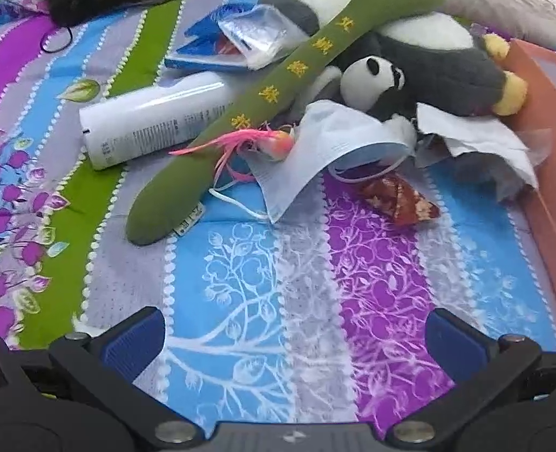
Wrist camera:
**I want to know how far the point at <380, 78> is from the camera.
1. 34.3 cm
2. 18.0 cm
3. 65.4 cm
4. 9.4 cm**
1.

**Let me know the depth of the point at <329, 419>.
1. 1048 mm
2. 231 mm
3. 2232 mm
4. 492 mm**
2.

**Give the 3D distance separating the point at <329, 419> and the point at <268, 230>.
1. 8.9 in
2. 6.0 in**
2.

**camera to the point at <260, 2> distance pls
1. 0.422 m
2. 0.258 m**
1.

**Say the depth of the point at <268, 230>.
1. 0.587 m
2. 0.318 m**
2.

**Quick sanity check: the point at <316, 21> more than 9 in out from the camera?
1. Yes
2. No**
1.

